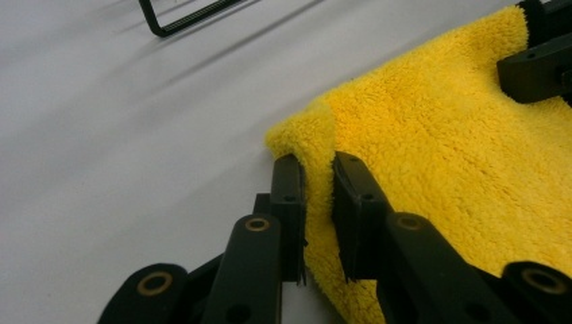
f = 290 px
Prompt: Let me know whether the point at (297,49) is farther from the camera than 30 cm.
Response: no

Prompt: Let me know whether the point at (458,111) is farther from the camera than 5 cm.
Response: yes

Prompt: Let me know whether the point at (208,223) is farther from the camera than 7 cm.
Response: yes

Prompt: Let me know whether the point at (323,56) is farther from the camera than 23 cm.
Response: no

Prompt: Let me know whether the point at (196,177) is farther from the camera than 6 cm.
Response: yes

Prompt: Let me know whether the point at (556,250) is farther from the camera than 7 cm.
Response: yes

